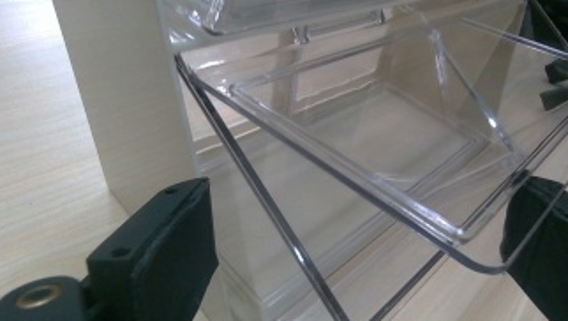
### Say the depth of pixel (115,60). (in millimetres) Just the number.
138

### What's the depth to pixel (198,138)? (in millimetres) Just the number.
121

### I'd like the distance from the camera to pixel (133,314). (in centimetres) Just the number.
6.5

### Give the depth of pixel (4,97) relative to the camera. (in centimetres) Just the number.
28.8

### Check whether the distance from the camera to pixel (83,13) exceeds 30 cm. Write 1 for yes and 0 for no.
0

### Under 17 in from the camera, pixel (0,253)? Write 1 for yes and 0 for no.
1

